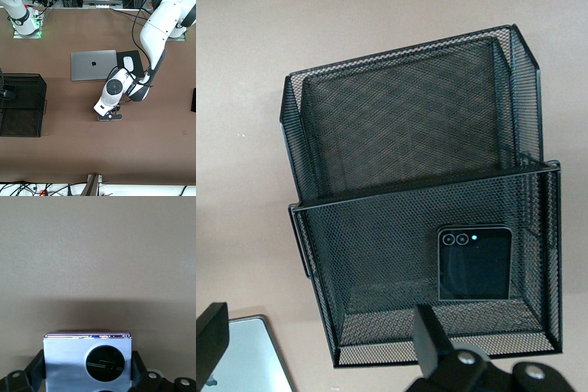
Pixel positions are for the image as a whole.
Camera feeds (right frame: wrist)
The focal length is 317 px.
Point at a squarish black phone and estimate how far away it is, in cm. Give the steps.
Position in the image: (473, 263)
Opposite edges: (438, 262), (510, 262)
Apparent span = 510 - 438 = 72 px
Actual span ~ 7.1 cm
Depth = focal length * actual span / apparent span = 317 * 7.1 / 72 = 31.3 cm
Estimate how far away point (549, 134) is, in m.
0.407
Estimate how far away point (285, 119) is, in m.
0.325
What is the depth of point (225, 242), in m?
0.512
